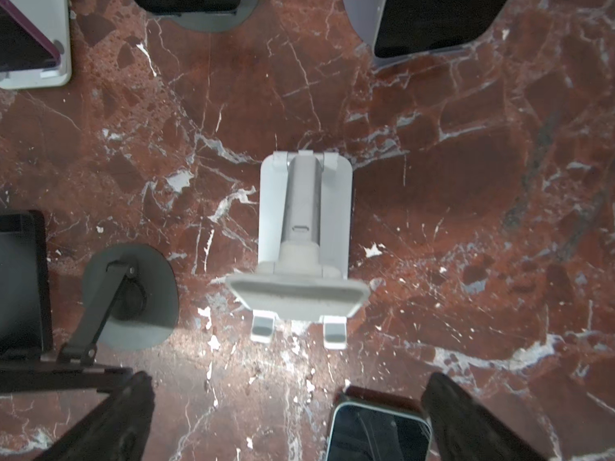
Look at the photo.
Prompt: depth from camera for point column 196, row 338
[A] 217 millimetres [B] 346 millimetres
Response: A

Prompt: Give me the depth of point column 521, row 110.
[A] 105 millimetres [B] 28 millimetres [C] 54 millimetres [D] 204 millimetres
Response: D

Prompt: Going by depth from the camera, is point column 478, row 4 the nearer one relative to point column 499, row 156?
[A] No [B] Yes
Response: B

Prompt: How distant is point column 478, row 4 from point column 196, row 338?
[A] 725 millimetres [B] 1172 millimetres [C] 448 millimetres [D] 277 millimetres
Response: D

